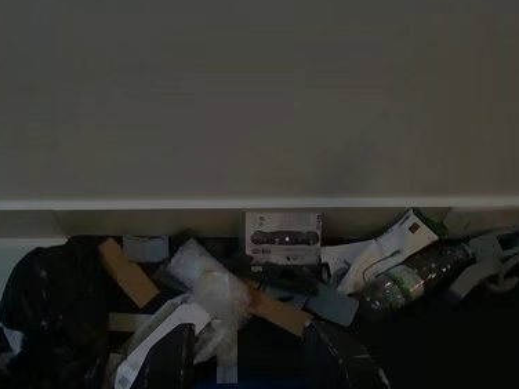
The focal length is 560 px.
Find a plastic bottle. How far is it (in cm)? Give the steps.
Position in the image: (431, 266)
Edge pixels: (359, 309), (466, 247)
Apparent size = √((466 - 359)² + (309 - 247)²) = 124 px
True size ≈ 18.2 cm
Distance = focal length × true size / apparent size = 560 × 18.2 / 124 = 82.2 cm
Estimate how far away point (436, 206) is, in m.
0.81
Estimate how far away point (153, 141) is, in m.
0.72
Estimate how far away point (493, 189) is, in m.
0.79
